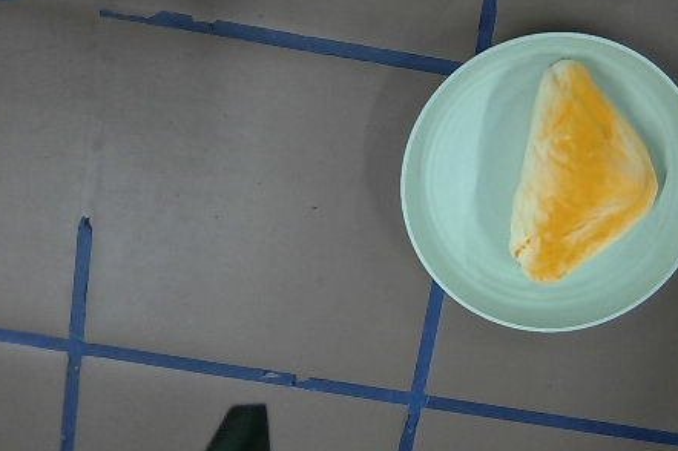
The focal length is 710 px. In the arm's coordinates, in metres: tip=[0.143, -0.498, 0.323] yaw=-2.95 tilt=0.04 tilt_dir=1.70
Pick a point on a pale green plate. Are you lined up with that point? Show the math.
Pale green plate: at (464, 157)
Where the gripper would land: (448, 183)
Offset right in the image ≈ 0.011 m
Offset up in the image ≈ 0.018 m
Image right, in the arm's axes = (cos(yaw), sin(yaw)) = (cos(-2.95), sin(-2.95)) = (-0.982, -0.190)
Image up, in the arm's axes = (-sin(yaw), cos(yaw)) = (0.190, -0.982)
Move = offset right × image right + offset up × image up = 0.011 × (-0.982, -0.190) + 0.018 × (0.190, -0.982) = (-0.007, -0.020) m
New position = tip + move = (0.143, -0.498) + (-0.007, -0.020) = (0.136, -0.518) m
Distance to move = √((-0.007)² + (-0.020)²) = 0.021 m
Lined up (within 0.02 m)? 0.021 ≥ 0.02, so no
